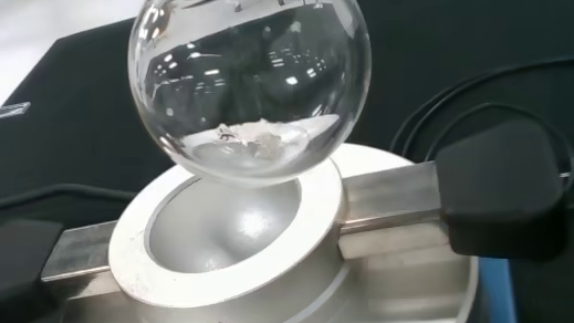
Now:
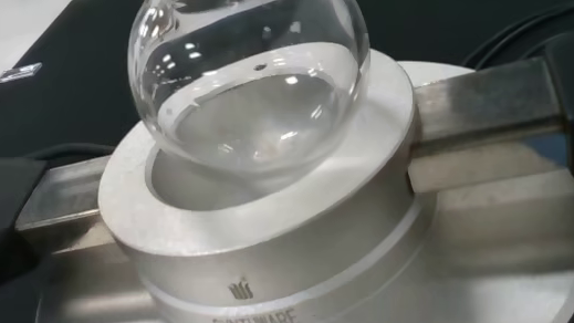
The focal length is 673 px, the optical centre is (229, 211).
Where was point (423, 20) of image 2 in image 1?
[374, 78]
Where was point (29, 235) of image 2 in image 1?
[52, 285]
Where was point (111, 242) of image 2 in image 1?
[117, 291]
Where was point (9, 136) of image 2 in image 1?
[2, 173]
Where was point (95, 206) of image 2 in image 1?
[106, 263]
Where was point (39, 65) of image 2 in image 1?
[28, 105]
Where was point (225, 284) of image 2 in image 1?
out of view
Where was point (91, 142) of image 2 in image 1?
[80, 181]
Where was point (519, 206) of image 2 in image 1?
[420, 268]
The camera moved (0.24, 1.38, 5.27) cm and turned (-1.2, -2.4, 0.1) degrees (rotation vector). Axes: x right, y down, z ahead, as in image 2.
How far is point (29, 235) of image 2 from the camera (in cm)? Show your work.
Same point in image 1: (52, 285)
Lens distortion: small
With the camera's turn undone = (52, 285) rotated by (1.2, 2.4, -0.1) degrees = (82, 270)
Parallax in x = 82 − 29 = 53 px
Pixels from centre = 82 − 229 = -147 px
Depth = (focal length × move right − pixels from centre × move ahead) / parallax = (673 × 0.24 − (-147) × 5.27) / 53 = (161.52 − (-774.69)) / 53 = 936.21 / 53 = 17.7 cm
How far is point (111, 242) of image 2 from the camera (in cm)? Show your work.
Same point in image 1: (117, 291)
Lens distortion: small
With the camera's turn undone = (117, 291) rotated by (1.2, 2.4, -0.1) degrees = (146, 276)
Parallax in x = 146 − 111 = 35 px
Pixels from centre = 146 − 229 = -83 px
Depth = (focal length × move right − pixels from centre × move ahead) / parallax = (673 × 0.24 − (-83) × 5.27) / 35 = (161.52 − (-437.41)) / 35 = 598.93 / 35 = 17.1 cm
